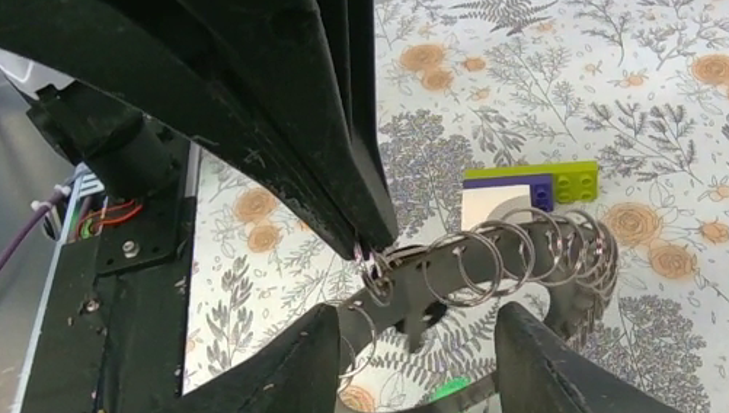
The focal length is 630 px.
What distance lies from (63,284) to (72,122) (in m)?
0.142

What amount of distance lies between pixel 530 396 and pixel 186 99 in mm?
84

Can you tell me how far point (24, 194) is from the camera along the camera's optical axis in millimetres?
641

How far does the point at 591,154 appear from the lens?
1.592 feet

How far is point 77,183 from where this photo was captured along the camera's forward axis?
2.068 feet

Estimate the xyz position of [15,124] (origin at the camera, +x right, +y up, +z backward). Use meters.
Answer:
(-0.384, 0.090, -0.732)

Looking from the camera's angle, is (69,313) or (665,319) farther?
(69,313)

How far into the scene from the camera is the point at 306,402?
0.108 metres

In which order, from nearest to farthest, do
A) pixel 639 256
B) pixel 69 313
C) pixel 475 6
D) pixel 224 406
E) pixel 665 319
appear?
pixel 224 406
pixel 665 319
pixel 639 256
pixel 69 313
pixel 475 6

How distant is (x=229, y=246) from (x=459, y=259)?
1.238ft

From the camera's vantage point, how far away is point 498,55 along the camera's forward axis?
595mm

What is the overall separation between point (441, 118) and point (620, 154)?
158mm

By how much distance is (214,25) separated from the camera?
10.9 cm

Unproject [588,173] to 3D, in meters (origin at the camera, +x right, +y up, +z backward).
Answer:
(0.159, 0.023, -0.436)

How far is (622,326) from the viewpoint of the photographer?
1.263 feet

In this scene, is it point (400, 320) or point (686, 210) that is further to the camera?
point (686, 210)

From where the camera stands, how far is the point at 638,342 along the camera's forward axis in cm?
37.5

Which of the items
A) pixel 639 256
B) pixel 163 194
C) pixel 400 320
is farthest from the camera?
pixel 163 194

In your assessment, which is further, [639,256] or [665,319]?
[639,256]

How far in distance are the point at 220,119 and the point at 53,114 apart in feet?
1.307

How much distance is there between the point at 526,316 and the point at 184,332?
0.397m

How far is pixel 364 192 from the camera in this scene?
15.4 centimetres

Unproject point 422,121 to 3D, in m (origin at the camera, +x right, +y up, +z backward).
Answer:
(0.053, 0.075, -0.561)
